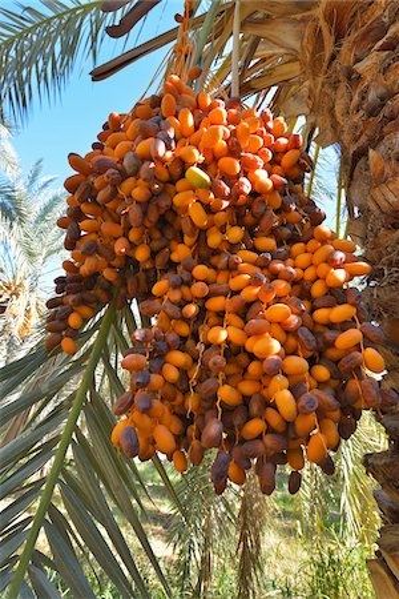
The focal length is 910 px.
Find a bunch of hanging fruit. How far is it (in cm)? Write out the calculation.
Pixel: (218, 290)
Endpoints: (138, 103), (298, 486)
Size in the image = sqrt((298 - 138)^2 + (486 - 103)^2) = 415 px
Actual size ≈ 58.0 cm
Distance = focal length * actual size / size in the image = 910 * 58.0 / 415 = 127.2 cm
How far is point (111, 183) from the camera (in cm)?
134.8
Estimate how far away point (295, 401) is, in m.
1.14
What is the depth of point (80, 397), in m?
1.57
